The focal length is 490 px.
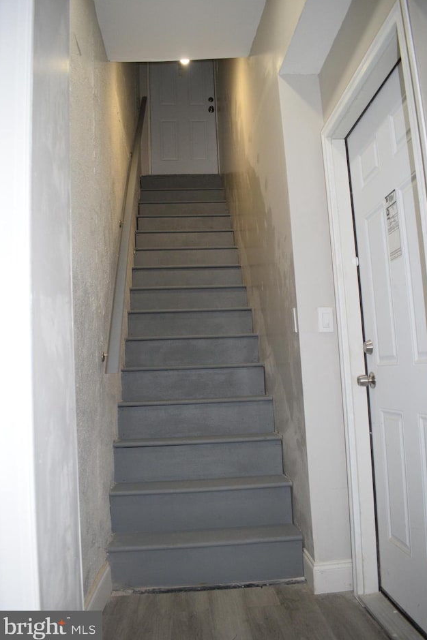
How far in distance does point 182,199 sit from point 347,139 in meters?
3.03

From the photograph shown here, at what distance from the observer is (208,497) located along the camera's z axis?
2.29 meters

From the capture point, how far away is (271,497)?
7.56ft

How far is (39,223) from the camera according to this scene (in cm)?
93

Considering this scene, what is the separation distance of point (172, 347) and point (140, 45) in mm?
1782

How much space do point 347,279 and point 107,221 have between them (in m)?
1.29

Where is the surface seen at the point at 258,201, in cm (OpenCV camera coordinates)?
(28, -74, 301)

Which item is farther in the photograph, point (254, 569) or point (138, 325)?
point (138, 325)

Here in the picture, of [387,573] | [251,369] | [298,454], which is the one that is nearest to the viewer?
[387,573]

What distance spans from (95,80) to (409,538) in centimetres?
242

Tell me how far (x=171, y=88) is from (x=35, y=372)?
615 cm

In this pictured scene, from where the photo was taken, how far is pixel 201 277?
3.78 meters

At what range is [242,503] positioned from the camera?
230cm

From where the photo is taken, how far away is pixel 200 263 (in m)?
4.02

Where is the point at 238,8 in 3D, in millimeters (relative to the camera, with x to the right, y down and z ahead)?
(129, -1621, 2525)

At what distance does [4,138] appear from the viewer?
895mm

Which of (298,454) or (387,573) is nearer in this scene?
(387,573)

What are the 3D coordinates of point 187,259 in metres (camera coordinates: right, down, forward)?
(-0.21, -0.50, 4.00)

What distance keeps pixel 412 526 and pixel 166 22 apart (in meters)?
2.59

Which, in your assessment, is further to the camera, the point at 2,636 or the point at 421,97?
the point at 421,97

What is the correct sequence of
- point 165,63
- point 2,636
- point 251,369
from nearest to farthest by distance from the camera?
point 2,636 → point 251,369 → point 165,63

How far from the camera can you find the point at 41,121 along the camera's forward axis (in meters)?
0.96

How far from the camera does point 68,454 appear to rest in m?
1.04
